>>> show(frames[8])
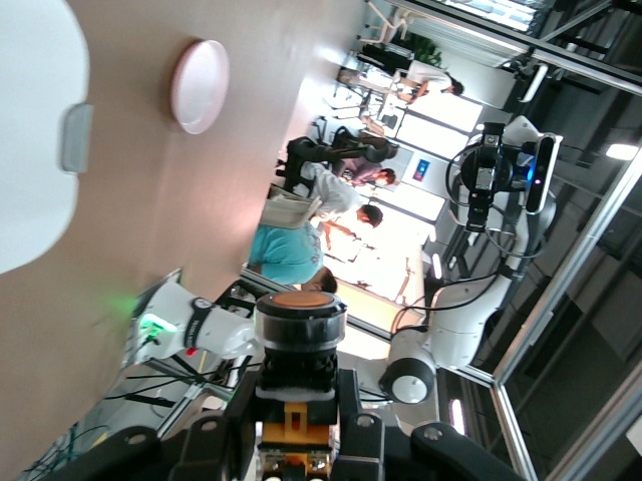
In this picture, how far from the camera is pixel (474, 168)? approx. 60 centimeters
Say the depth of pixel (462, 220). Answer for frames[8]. approx. 64 centimeters
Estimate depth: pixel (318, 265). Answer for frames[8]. approx. 199 centimeters
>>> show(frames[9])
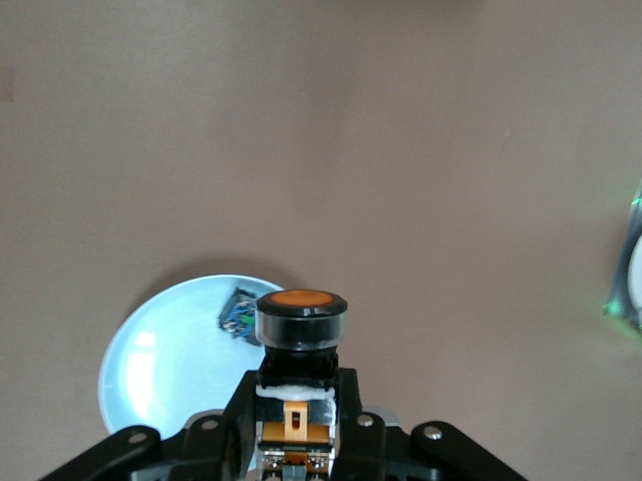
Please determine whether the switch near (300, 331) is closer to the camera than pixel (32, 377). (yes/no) yes
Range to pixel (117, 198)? approx. 29 centimeters
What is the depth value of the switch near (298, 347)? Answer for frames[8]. approx. 14 centimeters
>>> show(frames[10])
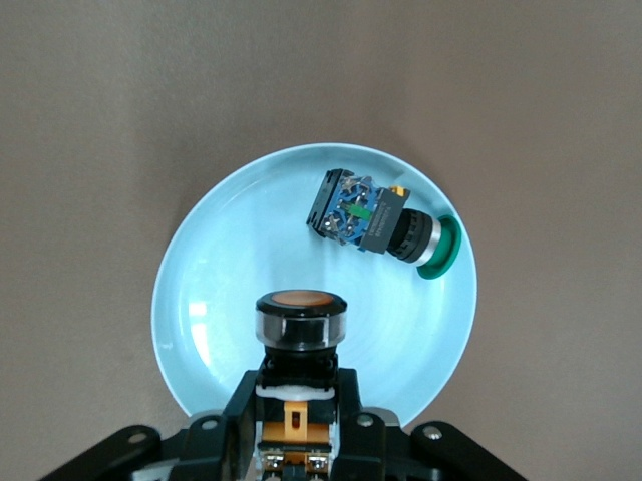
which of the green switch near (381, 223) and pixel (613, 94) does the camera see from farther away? pixel (613, 94)
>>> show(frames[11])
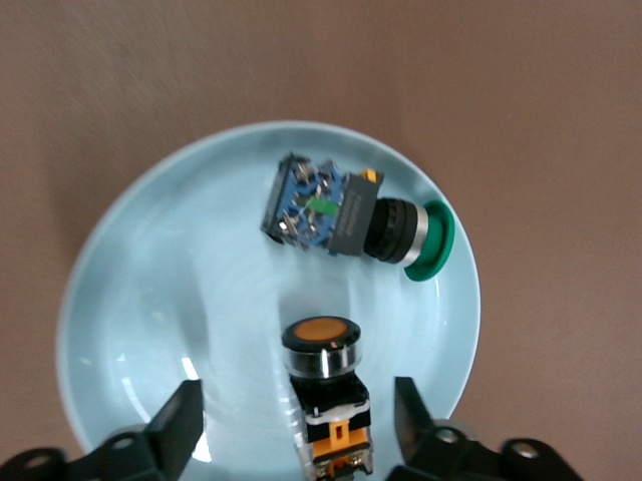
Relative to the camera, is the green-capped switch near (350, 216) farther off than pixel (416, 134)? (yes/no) no
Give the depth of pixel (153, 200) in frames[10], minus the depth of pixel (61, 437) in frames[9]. -11 centimeters
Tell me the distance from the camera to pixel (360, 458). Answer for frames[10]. approx. 9 centimeters
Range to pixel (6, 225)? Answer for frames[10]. approx. 18 centimeters
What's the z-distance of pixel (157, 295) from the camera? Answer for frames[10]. approx. 19 centimeters
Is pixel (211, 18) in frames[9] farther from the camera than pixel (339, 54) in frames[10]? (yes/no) yes
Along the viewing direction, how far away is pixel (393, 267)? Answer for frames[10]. approx. 23 centimeters
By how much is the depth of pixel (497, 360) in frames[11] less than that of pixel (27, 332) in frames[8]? 36 centimeters
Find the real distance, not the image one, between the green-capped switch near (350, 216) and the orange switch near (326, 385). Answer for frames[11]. approx. 7 centimeters
